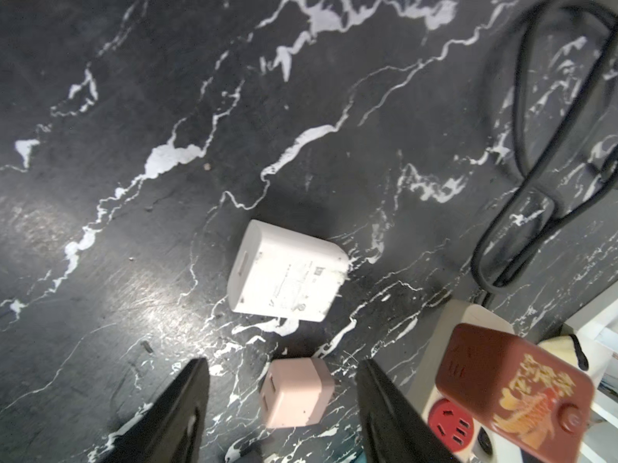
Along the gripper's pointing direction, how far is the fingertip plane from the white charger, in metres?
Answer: 0.051
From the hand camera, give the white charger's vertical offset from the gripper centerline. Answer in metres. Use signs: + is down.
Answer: -0.004
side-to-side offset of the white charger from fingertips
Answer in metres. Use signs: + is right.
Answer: 0.002
